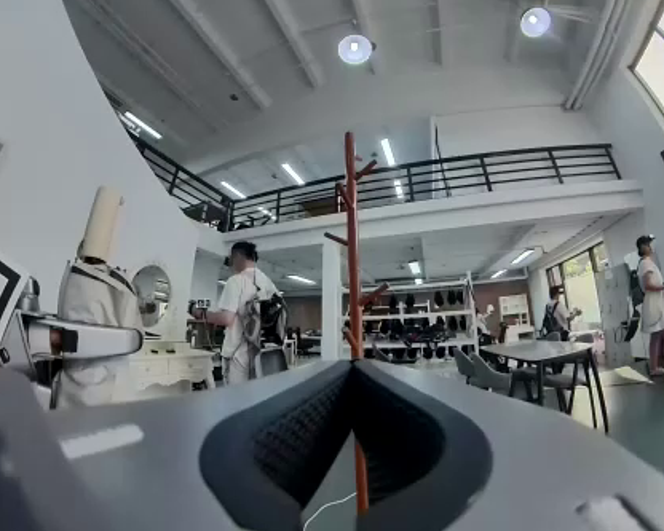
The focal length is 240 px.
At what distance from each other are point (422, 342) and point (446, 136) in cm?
373.8

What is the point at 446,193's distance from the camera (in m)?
3.59

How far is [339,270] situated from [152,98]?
5602mm

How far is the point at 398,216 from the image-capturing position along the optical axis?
11.162ft

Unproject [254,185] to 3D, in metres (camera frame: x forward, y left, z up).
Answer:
(6.430, 2.204, 2.209)

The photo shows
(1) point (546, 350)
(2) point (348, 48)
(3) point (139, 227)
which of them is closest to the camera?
(1) point (546, 350)

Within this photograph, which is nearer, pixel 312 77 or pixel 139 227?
pixel 139 227

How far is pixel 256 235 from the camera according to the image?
426.2 cm

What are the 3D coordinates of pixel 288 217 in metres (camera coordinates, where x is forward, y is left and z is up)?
(4.507, 0.845, 0.906)

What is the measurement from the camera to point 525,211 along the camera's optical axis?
2.74 m

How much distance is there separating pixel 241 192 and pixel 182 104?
9.162 ft

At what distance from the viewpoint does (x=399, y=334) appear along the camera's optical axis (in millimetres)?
3495

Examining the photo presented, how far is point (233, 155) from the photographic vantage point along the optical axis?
5.23m

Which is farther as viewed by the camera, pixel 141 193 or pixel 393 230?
pixel 393 230

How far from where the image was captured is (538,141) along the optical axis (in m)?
3.01

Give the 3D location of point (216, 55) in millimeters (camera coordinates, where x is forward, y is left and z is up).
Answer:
(3347, 2278, 3849)

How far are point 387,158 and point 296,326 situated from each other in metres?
5.25

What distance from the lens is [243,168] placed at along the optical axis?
572.4 centimetres

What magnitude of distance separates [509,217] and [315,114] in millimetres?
4186

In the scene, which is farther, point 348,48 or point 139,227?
point 348,48

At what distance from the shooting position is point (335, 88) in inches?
165.42

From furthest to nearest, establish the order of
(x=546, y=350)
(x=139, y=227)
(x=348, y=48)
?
(x=348, y=48), (x=139, y=227), (x=546, y=350)

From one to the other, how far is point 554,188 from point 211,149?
7134 millimetres
